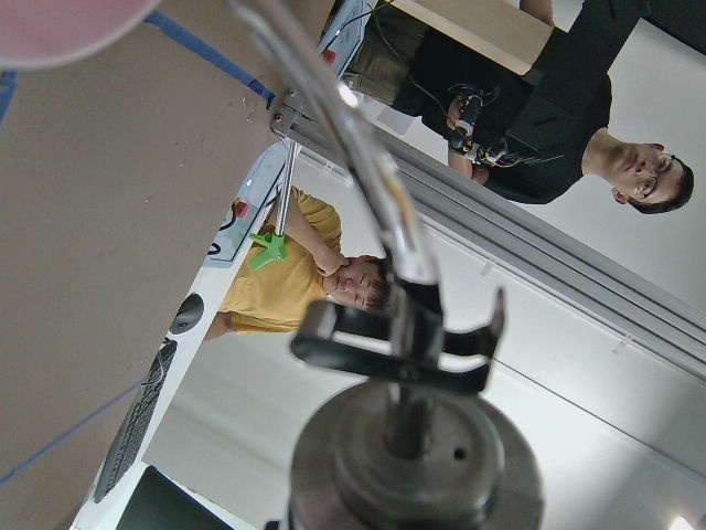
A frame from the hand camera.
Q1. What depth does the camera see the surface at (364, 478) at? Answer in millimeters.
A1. around 166 mm

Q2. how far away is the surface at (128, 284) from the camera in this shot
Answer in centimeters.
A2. around 47.1 cm

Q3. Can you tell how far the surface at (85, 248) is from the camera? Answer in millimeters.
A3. around 366 mm

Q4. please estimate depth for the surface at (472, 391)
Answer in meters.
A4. around 0.166 m

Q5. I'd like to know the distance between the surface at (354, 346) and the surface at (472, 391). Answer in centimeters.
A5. around 4.1 cm

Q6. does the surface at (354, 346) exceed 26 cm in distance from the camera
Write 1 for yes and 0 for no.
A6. 0

